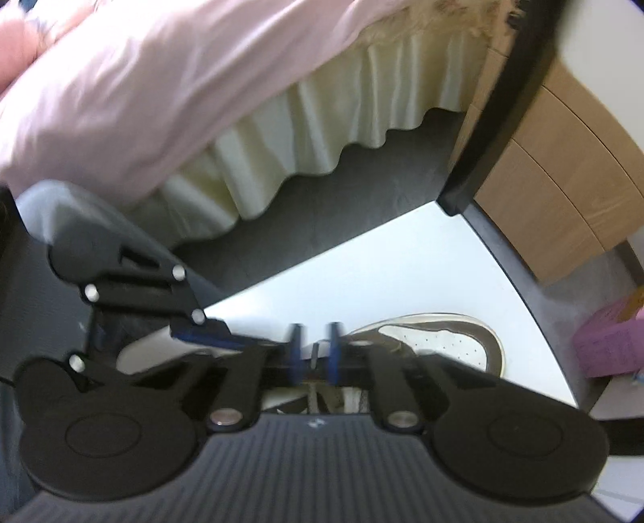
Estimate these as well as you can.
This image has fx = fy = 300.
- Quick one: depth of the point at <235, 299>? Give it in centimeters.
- 25.9 cm.
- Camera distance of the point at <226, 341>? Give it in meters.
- 0.159 m.
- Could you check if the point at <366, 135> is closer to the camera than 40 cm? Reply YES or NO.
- NO.
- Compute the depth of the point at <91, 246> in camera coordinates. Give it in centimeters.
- 13.9 cm.
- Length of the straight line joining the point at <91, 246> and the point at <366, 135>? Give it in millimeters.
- 568 mm.
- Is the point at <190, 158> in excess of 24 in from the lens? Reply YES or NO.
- NO.
